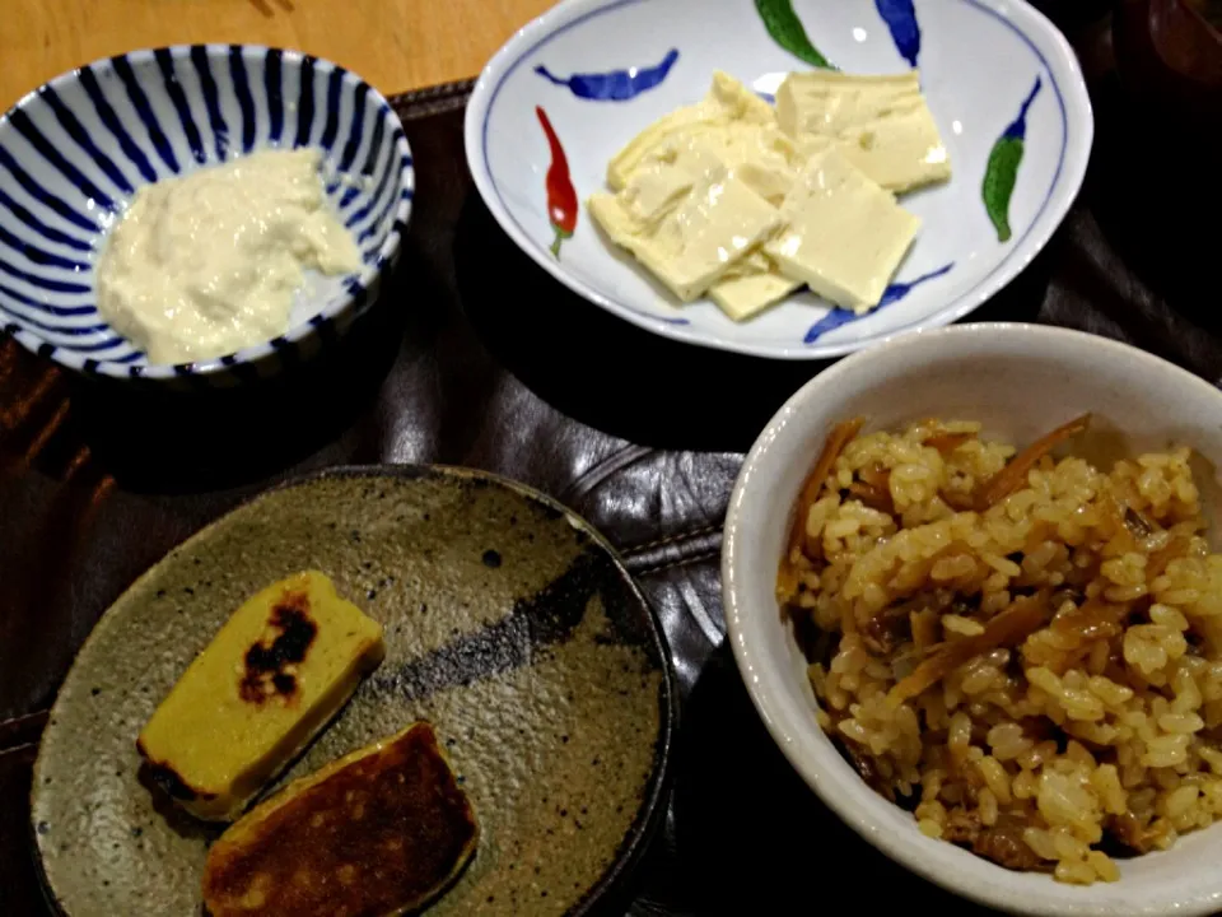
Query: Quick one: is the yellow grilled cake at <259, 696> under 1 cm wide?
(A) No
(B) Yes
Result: A
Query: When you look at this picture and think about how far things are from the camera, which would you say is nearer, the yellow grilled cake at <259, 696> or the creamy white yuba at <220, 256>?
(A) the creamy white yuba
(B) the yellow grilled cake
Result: B
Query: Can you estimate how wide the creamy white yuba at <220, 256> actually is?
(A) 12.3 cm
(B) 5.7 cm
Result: B
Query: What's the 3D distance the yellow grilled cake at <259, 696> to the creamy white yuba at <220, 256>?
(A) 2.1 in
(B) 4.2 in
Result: B
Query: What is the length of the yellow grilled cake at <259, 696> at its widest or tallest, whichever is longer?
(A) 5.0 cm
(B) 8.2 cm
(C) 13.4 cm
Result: A
